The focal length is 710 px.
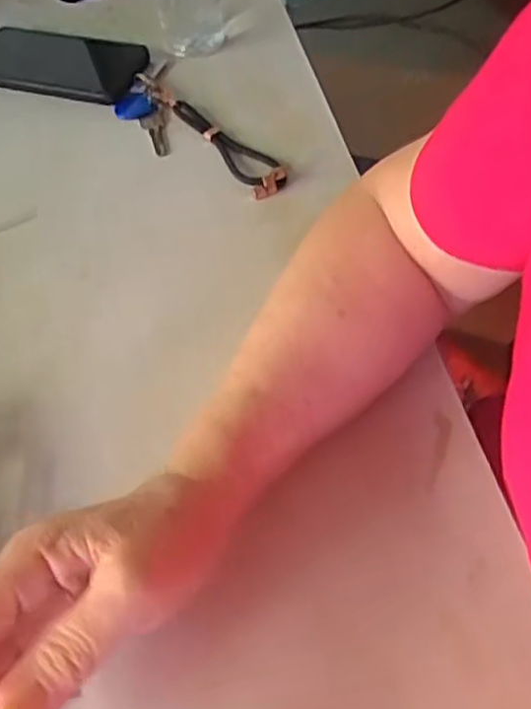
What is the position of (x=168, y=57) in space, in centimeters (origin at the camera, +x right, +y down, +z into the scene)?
(-9.1, -28.1, 65.8)

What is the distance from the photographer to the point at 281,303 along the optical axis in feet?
1.285

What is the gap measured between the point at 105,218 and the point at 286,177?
5.62 inches

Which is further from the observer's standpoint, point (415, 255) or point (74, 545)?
point (415, 255)

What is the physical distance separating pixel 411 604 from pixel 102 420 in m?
0.202

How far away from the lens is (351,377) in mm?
389

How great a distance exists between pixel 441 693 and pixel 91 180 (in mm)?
431

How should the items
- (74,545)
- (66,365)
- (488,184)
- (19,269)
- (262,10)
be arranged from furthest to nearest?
(262,10)
(19,269)
(66,365)
(488,184)
(74,545)

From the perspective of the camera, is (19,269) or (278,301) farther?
(19,269)

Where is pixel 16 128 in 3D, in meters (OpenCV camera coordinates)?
(-0.220, -0.199, 0.608)

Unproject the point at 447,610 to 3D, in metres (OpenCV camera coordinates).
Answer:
(0.091, 0.128, 0.363)

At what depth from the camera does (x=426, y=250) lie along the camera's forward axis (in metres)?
0.392

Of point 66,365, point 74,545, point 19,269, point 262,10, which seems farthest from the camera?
point 262,10

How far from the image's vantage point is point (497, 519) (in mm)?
385

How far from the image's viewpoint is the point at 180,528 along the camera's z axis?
30.2 cm

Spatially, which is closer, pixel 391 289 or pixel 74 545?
pixel 74 545

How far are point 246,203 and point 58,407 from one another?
0.704ft

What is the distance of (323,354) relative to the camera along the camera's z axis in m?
0.375

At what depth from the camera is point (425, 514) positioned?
38.9 cm

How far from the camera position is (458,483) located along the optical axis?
0.398 m

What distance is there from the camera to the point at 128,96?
61.3cm

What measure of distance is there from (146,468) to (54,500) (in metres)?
0.055

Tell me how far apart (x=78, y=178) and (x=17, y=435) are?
238 mm
